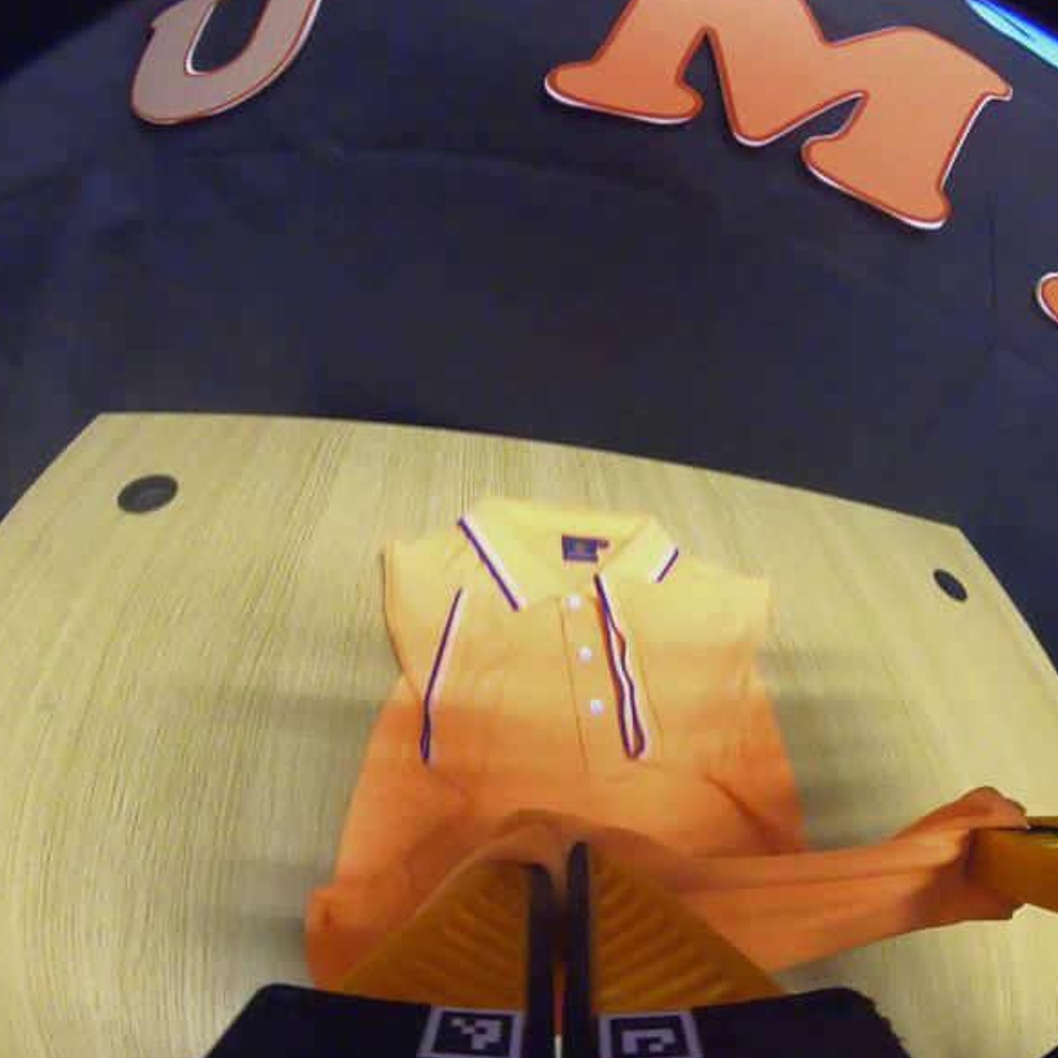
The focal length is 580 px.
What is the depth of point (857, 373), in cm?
48.1
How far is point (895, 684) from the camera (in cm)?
46.1
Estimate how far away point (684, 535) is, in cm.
53.5
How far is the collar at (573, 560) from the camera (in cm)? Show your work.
Actual span ≈ 16.1 cm
Edge pixels: (473, 548), (668, 573)
Apparent span = √((668 - 473)² + (573 - 548)²) = 197 px
Depth = focal length × actual span / apparent span = 580 × 16.1 / 197 = 47.4 cm
